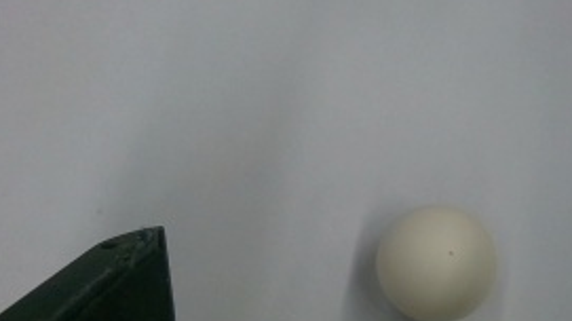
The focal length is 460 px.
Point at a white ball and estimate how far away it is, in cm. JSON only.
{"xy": [437, 258], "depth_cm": 13.6}
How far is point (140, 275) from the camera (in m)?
0.068
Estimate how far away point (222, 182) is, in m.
0.185
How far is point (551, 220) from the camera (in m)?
0.177
